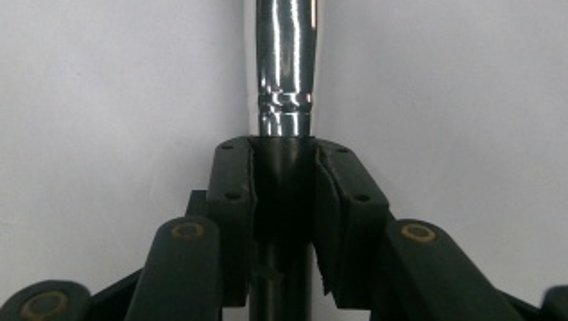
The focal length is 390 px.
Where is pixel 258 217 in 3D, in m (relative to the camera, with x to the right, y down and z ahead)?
(-0.006, 0.013, 0.087)

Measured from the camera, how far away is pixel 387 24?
4.45 inches

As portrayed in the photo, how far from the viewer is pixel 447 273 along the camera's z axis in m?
0.062

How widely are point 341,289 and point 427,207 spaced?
51 millimetres

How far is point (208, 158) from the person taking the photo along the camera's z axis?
0.108 m

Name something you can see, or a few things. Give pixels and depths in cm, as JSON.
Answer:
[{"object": "polished metal ferrule", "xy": [285, 33], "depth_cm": 8.2}]

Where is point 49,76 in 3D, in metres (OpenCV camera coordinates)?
(-0.064, -0.023, 0.100)

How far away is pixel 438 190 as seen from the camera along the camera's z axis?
0.118 meters

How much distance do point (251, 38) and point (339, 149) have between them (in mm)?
31

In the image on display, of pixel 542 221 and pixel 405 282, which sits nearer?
pixel 405 282

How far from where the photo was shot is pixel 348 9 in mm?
111

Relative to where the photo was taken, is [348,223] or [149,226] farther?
[149,226]

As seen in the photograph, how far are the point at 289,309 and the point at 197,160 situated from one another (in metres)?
0.046

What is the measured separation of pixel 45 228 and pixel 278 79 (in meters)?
0.076

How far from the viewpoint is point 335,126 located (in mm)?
112

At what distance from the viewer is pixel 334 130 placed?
0.112 m

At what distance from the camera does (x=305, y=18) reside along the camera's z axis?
8.3 cm
